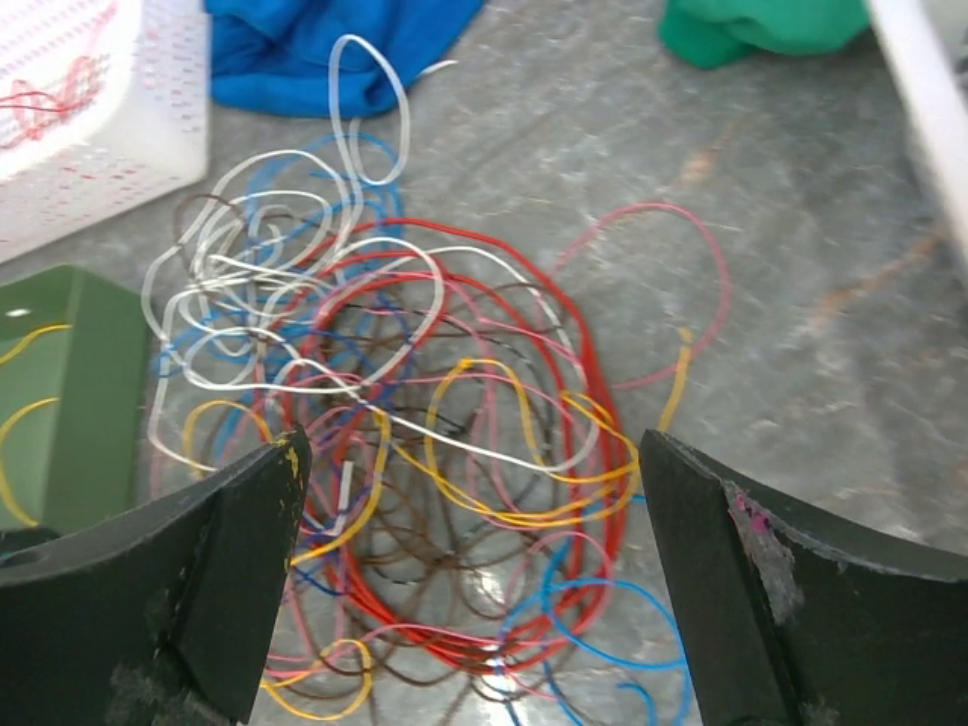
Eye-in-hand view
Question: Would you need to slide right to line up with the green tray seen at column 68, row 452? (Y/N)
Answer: N.

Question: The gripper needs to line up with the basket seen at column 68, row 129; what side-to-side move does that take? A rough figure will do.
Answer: The left/right gap between the gripper fingers and the basket seen at column 68, row 129 measures 23 cm to the left.

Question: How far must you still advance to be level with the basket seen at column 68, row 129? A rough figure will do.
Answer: Projected onto the approach axis, the distance from the fingertips to the basket seen at column 68, row 129 comes to 24 cm.

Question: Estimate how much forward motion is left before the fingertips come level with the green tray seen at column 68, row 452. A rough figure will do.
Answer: For the fingertips to be even with the green tray seen at column 68, row 452, the arm must advance 11 cm.

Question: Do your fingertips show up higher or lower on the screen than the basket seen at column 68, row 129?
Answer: The fingertips are lower in the picture.

